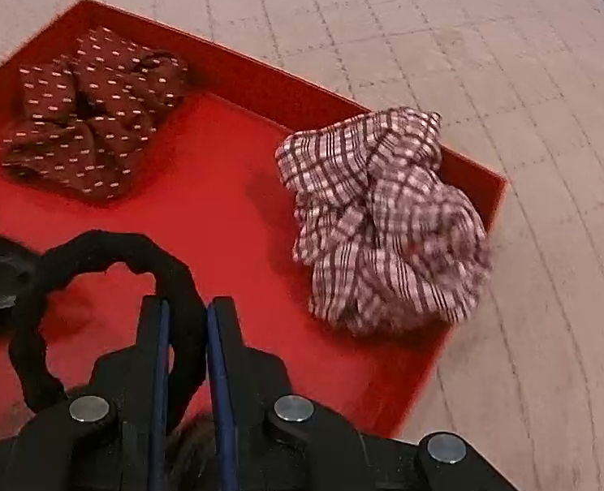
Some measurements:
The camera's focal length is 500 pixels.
> Report the point-to-point distance between point (328, 204) and point (554, 286). [inches] Return JSON.
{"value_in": 4.6}
> From the camera's point of view, is point (424, 131) more than 10 in away? Return JSON.
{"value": false}
> Depth to point (349, 244), please. [inches] Return JSON.
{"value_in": 7.0}
> Checking: how far is point (554, 286) from my camera right now in inches? Return JSON.
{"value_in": 8.2}
> Checking: how far is point (421, 83) from my camera right now in inches? Return JSON.
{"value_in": 10.2}
> Tell me the distance between the camera and point (55, 329). [inches] Return JSON.
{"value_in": 7.1}
> depth of point (2, 467)
[inches] Return JSON.
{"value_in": 2.5}
> distance from camera to point (328, 204) in inches? Return JSON.
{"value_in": 7.2}
